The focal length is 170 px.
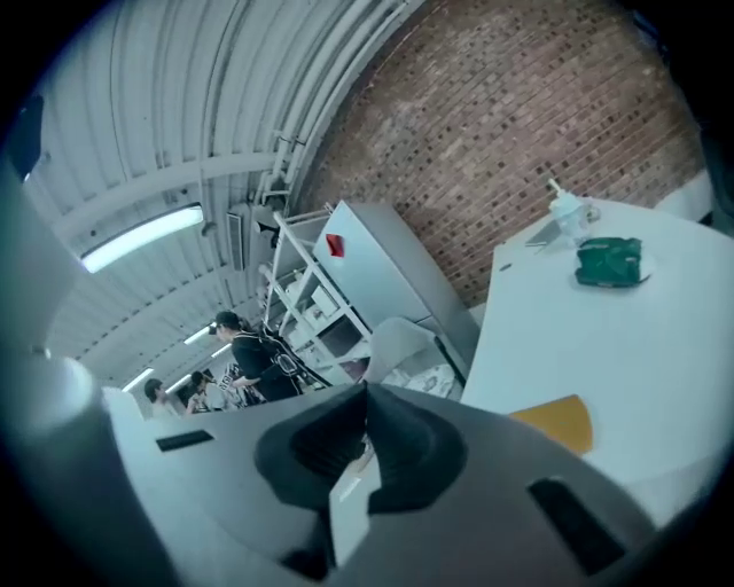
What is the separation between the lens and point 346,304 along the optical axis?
1342mm

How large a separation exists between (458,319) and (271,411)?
131.3cm

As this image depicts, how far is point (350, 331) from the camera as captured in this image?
210.3 centimetres

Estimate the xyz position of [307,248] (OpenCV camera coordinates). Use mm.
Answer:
(-525, -421, 1426)

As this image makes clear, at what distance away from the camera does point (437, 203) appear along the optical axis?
1.197 m

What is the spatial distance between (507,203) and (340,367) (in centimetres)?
231.2

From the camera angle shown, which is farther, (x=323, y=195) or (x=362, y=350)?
(x=323, y=195)

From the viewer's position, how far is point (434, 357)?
1.073m

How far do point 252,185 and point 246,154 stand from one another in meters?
0.472

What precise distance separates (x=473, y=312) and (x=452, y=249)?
586 millimetres

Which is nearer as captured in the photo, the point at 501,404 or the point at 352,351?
the point at 501,404

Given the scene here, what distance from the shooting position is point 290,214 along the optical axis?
7.279 ft

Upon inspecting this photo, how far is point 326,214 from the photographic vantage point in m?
1.690

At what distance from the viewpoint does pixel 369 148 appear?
48.99 inches

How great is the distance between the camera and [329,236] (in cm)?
112.5

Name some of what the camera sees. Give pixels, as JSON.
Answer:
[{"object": "flat yellow calculator", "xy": [557, 421]}, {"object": "white table", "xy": [607, 345]}]

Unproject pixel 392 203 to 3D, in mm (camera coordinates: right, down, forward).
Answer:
(209, -815, 1402)

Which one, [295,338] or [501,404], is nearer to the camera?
[501,404]
